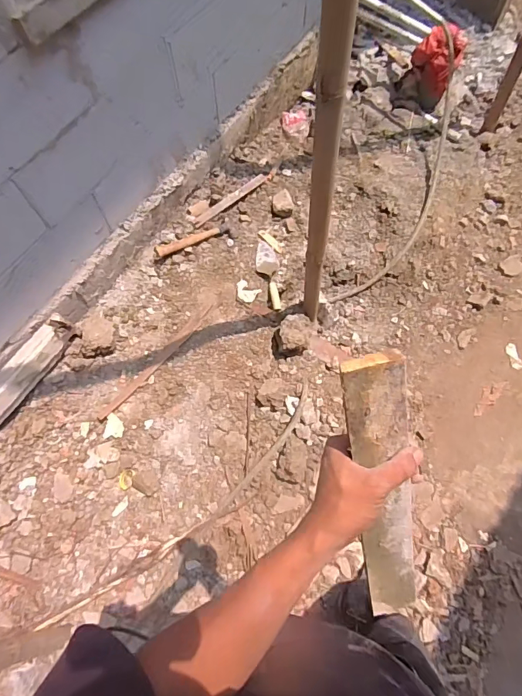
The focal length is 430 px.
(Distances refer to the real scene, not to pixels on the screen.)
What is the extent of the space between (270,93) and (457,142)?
0.833m

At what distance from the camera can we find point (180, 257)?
62.22 inches

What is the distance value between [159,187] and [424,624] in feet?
5.194

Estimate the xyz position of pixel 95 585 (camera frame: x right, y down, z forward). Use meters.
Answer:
(-0.482, 0.690, 1.238)

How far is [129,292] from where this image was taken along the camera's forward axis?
5.026 feet

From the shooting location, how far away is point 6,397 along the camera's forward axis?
4.234 ft

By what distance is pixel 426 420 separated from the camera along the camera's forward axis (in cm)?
146.4

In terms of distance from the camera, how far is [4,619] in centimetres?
124.4

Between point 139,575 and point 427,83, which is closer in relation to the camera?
point 139,575

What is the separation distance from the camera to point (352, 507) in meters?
0.388

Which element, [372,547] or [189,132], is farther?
[189,132]

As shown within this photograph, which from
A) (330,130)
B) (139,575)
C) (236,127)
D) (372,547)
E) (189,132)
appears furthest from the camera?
(236,127)

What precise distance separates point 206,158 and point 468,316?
115.0 cm

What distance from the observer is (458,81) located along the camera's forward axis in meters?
2.048

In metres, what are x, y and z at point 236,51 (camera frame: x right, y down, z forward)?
(-0.084, -0.993, 1.429)

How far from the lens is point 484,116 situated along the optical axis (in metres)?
2.053

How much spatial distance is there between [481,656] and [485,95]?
7.572 ft

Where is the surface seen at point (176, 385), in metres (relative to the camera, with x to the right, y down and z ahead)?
(-0.282, 0.126, 1.417)

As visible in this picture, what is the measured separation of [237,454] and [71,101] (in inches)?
41.81

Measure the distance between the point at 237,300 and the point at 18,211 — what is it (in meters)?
0.739

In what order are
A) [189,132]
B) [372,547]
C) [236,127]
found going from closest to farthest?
[372,547]
[189,132]
[236,127]

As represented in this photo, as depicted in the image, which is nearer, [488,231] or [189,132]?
[189,132]

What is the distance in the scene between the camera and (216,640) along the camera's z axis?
0.365 m
